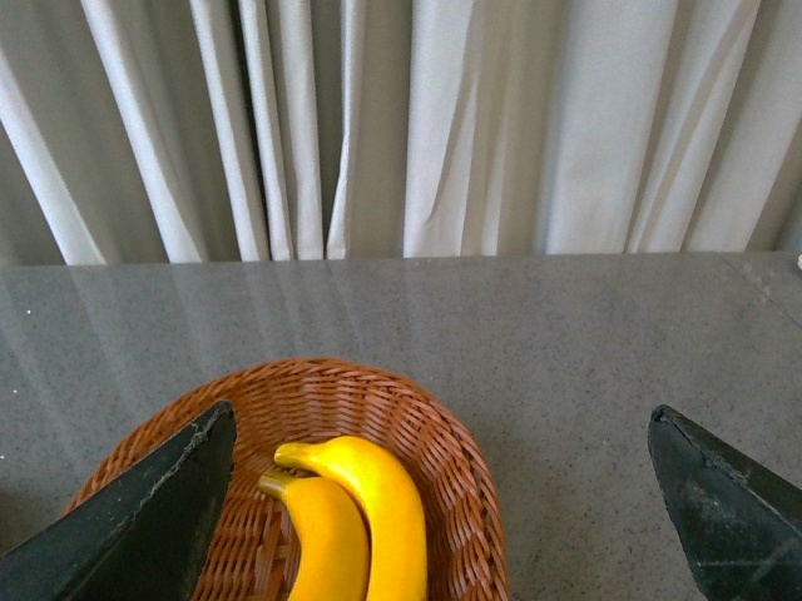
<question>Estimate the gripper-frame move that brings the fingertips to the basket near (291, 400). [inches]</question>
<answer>left 3.6 inches; down 7.1 inches; forward 8.4 inches</answer>
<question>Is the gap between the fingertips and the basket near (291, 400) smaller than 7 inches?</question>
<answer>no</answer>
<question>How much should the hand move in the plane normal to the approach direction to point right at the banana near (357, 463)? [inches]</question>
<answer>left 1.4 inches; down 7.1 inches</answer>
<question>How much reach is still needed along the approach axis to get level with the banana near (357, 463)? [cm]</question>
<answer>15.1 centimetres</answer>
